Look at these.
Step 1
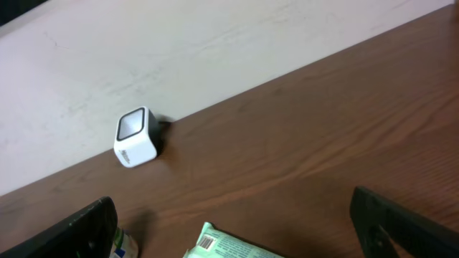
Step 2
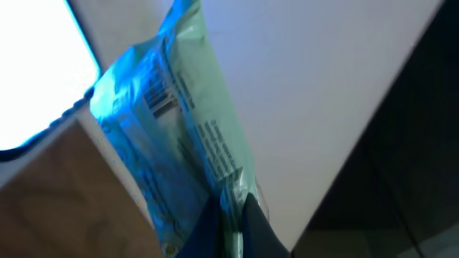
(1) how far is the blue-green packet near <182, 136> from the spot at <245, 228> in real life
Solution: About 3.7 cm apart.
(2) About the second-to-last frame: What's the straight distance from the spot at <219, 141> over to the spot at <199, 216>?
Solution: Around 16.7 cm, point to point.
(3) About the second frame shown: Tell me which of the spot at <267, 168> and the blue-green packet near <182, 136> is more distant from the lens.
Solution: My answer is the spot at <267, 168>.
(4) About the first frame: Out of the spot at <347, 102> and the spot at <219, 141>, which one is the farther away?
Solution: The spot at <219, 141>, by depth.
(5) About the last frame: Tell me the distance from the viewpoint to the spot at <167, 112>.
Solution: The spot at <167, 112> sits about 8.1 cm away.
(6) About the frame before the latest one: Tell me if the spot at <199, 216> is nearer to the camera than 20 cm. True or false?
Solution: false
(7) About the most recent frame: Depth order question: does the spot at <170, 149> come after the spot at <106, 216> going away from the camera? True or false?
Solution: false
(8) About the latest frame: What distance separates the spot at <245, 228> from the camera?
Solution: Roughly 6.6 cm from the viewpoint.
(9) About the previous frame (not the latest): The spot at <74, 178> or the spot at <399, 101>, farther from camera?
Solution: The spot at <74, 178> is further away.
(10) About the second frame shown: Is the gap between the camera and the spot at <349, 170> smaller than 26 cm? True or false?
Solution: false
